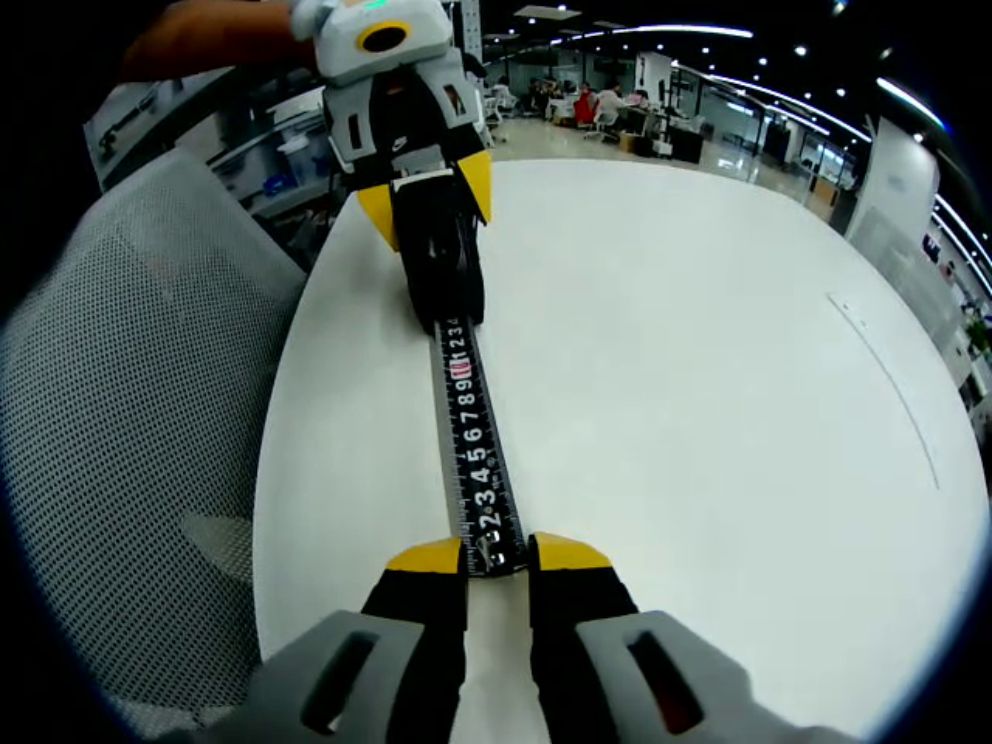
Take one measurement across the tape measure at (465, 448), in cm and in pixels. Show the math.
Real size ~ 2.3 cm
Endpoints: (447, 453), (498, 441)
Size in pixels = sqrt((498 - 447)**2 + (453 - 441)**2) = 52 px
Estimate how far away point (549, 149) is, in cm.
305.7
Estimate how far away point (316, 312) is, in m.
0.232
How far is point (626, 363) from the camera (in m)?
0.182
